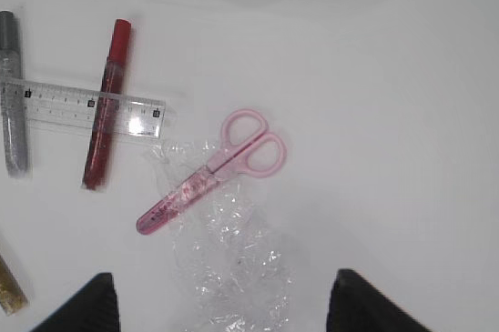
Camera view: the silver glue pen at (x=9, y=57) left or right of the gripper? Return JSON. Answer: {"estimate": "left"}
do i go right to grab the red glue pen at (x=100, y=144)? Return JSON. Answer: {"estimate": false}
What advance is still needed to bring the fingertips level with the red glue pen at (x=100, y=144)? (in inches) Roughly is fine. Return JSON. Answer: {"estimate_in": 9}
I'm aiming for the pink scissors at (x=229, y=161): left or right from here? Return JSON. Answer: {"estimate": "right"}
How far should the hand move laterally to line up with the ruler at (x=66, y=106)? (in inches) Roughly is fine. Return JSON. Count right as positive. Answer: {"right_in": -4}
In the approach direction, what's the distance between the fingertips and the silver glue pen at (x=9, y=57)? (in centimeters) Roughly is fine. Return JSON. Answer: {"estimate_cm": 26}
